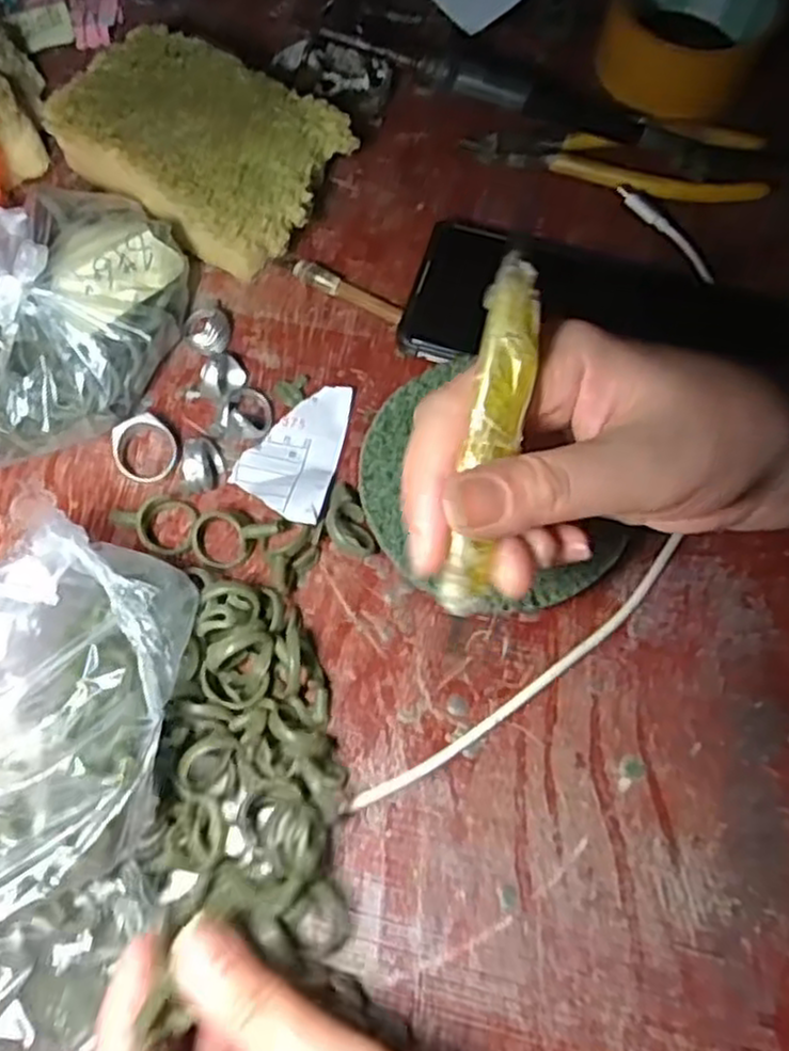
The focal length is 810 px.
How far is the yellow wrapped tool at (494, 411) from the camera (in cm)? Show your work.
Opposite edges: (524, 259), (462, 615)
True span across the view ≈ 10.2 cm
Apparent span = √((524 − 462)² + (615 − 259)²) = 361 px
Depth = focal length × true span ÷ apparent span = 810 × 10.2 ÷ 361 = 22.9 cm
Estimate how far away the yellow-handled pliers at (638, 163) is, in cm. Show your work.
Opposite edges: (470, 150), (769, 179)
True span across the view ≈ 15.8 cm
Apparent span = √((769 − 470)² + (179 − 150)²) = 300 px
Depth = focal length × true span ÷ apparent span = 810 × 15.8 ÷ 300 = 42.7 cm
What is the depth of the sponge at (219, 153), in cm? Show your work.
Opposite edges: (56, 89), (290, 247)
True span across the view ≈ 14.3 cm
Apparent span = √((290 − 56)² + (247 − 89)²) = 282 px
Depth = focal length × true span ÷ apparent span = 810 × 14.3 ÷ 282 = 41.1 cm
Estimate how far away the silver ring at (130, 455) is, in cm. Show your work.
Opposite edges: (146, 410), (146, 486)
True span across the view ≈ 3.3 cm
Apparent span = 486 − 410 = 76 px
Depth = focal length × true span ÷ apparent span = 810 × 3.3 ÷ 76 = 35.2 cm
